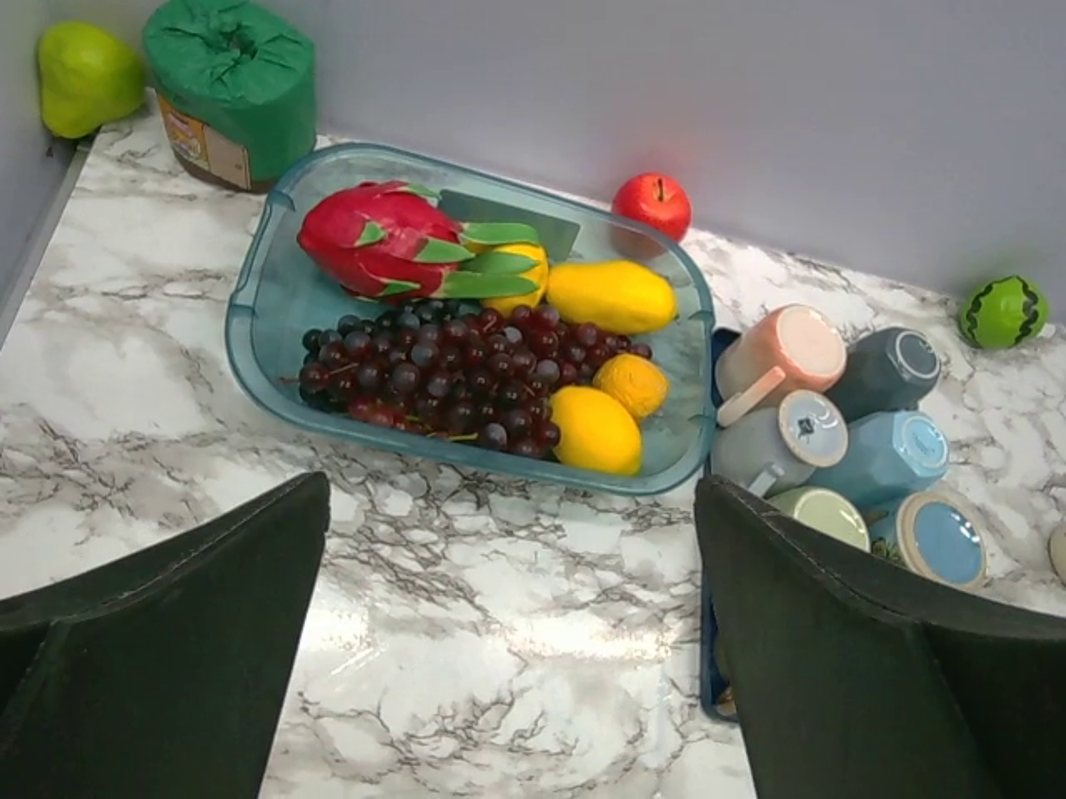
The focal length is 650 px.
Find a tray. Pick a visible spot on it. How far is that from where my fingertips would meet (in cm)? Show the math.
Where the fingertips would meet: pixel (509, 489), depth ≈ 14.9 cm
Tray: pixel (283, 298), depth ≈ 52.4 cm
Ahead = object depth - fingertip depth = 52.4 - 14.9 = 37.5 cm
Right of the fingertips ≈ -19.8 cm
Down from the fingertips ≈ -10.6 cm
Straight-line distance = √(ahead² + right² + down²) = √(37.5² + (-19.8)² + (-10.6)²) = 43.7 cm
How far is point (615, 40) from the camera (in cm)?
52.2
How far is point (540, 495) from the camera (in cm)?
53.8
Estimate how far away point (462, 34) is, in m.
0.523
